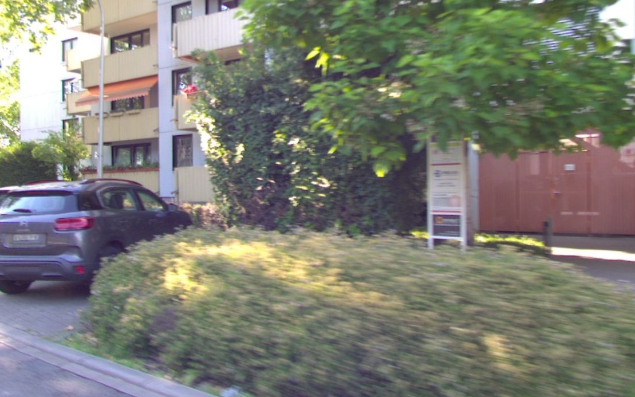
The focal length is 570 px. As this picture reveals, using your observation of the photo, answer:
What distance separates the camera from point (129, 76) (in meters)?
25.7

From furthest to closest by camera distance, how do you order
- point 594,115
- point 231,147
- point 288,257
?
point 231,147, point 594,115, point 288,257

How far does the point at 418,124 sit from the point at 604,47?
371cm

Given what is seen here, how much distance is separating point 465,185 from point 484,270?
17.9 feet

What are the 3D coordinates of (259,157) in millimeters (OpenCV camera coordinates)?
(-1385, -953, 13382)

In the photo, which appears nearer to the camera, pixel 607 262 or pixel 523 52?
pixel 523 52

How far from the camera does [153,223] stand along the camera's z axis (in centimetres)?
942

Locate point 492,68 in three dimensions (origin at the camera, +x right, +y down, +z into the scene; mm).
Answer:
(2124, -1541, 7110)

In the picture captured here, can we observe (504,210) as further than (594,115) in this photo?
Yes

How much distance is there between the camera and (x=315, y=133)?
11.7 metres

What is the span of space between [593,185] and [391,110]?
28.2 feet

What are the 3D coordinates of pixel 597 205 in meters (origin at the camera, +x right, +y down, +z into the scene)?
(6.86, 0.16, 14.62)

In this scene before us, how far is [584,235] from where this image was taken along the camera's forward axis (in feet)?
48.5

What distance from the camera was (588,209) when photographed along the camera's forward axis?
14732 mm

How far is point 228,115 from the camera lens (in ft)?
45.7

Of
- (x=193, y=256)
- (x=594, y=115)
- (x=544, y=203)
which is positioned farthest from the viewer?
(x=544, y=203)

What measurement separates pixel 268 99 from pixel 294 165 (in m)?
1.98

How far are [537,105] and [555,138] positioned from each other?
1437 mm

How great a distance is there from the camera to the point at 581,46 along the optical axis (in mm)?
9628

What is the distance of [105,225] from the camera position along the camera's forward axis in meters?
8.02

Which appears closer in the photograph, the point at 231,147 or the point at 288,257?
the point at 288,257

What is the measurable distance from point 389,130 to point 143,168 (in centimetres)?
1866

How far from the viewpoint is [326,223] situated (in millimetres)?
11955
